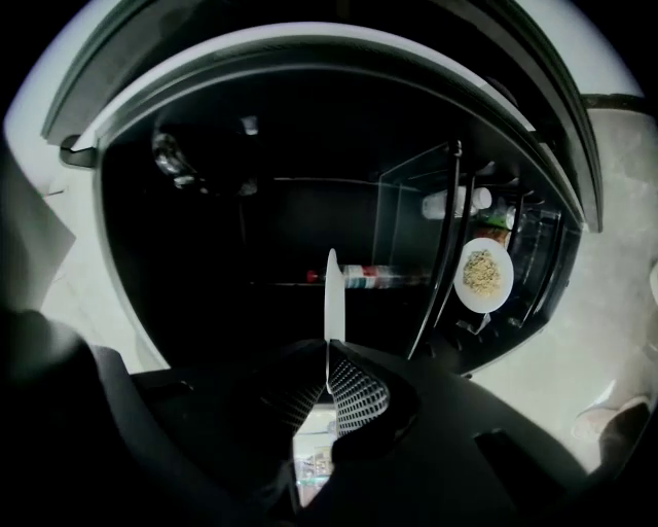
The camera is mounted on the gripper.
depth to point <283, 230>: 37 cm.
point <421, 219> observed depth: 36 cm.
point <342, 214> depth: 36 cm.
depth gap point <427, 196> vs point <353, 409>: 26 cm.
spatial distance point <384, 227> to point <445, 235>: 25 cm.
depth reading for point <384, 227>: 37 cm.
